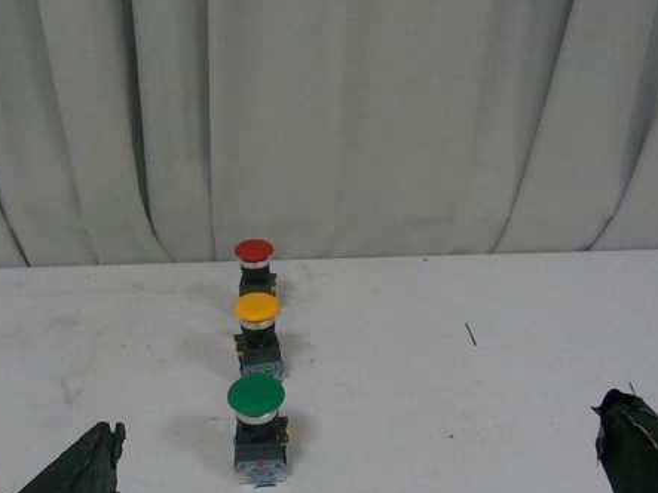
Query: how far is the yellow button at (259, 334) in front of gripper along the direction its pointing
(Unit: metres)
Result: 0.326 metres.
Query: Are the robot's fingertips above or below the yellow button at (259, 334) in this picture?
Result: Below.
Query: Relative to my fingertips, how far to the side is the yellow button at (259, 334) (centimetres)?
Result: Left: 3.3 centimetres.
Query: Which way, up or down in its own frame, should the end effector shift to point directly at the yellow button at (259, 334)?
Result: Down.
